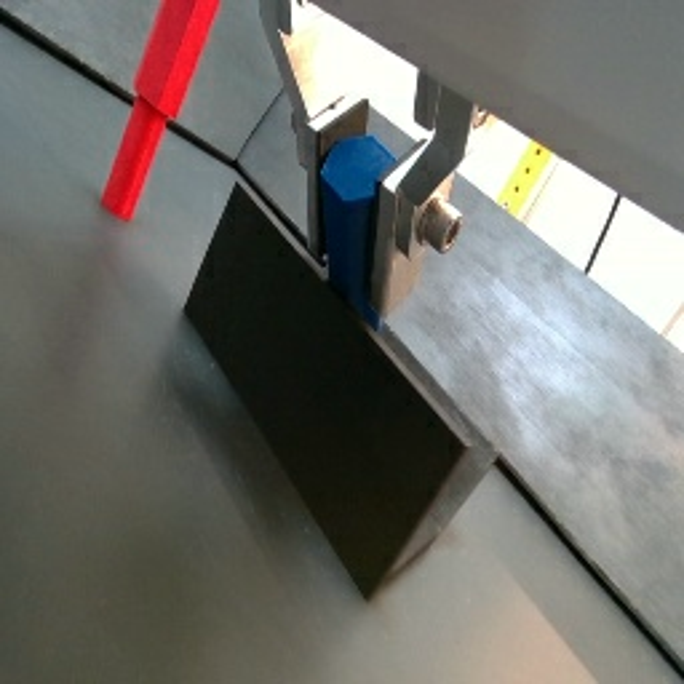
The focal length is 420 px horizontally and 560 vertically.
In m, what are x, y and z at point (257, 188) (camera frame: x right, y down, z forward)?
(-0.089, -0.137, 0.488)

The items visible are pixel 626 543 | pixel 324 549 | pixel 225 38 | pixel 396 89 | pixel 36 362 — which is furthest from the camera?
pixel 396 89

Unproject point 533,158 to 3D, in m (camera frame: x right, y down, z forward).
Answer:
(0.238, -0.167, 0.496)

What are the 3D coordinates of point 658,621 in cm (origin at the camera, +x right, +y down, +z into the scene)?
(21.5, 13.7, 27.5)

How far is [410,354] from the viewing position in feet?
0.697

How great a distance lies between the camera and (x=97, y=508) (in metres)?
0.093

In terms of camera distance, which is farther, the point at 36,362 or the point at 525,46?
the point at 36,362

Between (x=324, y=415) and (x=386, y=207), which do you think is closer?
(x=386, y=207)

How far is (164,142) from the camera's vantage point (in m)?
0.377

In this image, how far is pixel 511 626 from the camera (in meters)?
0.173

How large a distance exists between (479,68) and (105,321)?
0.129 meters

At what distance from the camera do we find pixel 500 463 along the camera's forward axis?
0.330 metres

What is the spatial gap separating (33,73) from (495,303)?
0.391m

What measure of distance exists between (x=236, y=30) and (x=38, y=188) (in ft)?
1.332

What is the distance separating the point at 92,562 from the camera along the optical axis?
0.276 feet

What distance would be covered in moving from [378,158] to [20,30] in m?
0.345

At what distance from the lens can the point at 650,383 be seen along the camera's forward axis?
358mm

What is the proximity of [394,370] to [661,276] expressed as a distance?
45.3cm

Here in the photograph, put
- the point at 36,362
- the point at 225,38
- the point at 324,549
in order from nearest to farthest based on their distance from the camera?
the point at 36,362 < the point at 324,549 < the point at 225,38

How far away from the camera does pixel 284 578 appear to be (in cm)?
11.4

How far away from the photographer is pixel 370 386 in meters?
0.133

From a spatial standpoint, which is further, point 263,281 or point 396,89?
point 396,89

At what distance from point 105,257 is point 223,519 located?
10.6 centimetres
